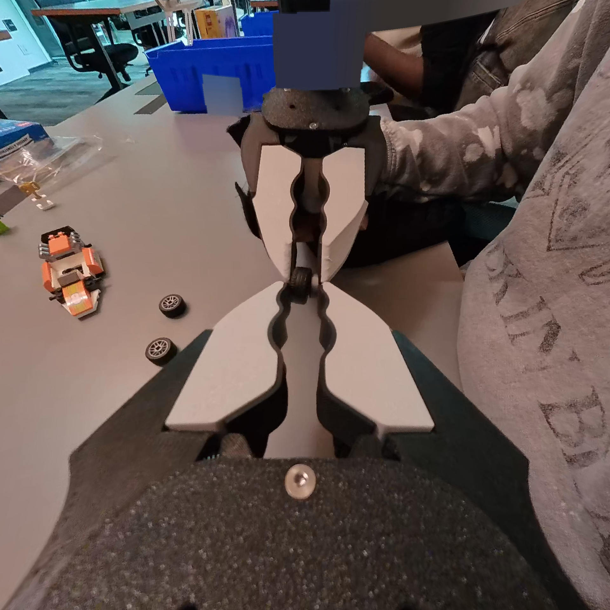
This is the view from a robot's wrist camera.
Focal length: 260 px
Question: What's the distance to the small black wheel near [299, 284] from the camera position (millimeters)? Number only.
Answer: 139

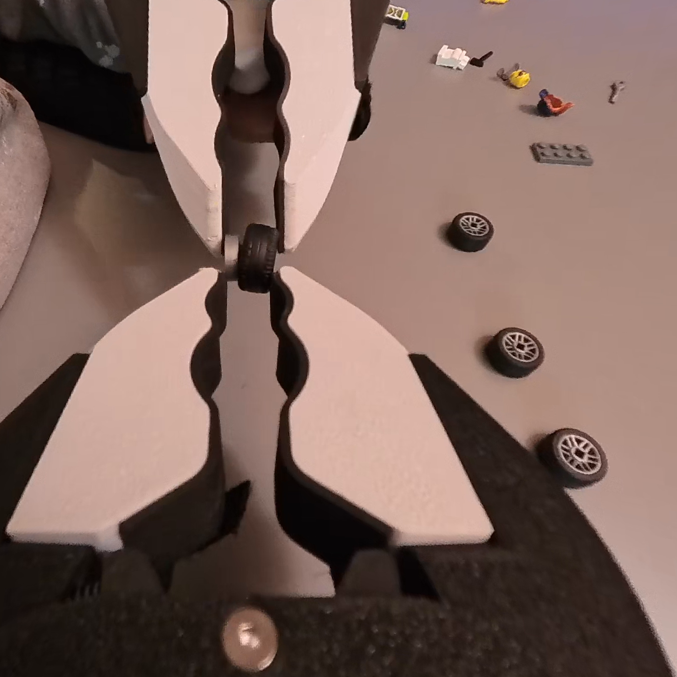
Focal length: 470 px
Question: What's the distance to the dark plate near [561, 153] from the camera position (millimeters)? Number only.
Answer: 315

